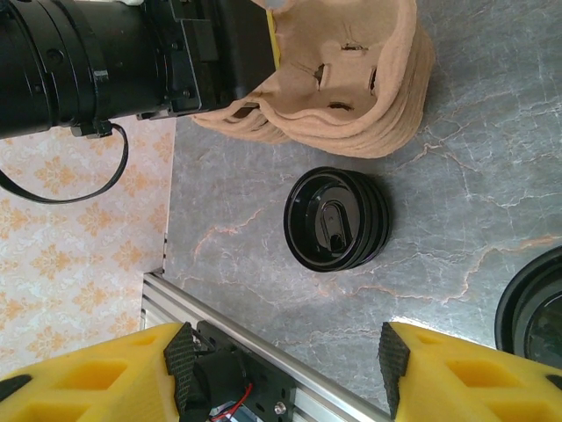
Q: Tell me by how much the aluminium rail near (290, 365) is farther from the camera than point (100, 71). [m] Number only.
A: 0.24
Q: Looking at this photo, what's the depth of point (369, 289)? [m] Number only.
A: 0.33
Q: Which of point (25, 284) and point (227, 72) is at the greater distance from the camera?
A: point (25, 284)
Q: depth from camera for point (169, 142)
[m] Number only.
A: 0.68
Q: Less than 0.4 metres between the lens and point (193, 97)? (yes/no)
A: Yes
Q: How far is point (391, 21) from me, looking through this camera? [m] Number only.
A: 0.23
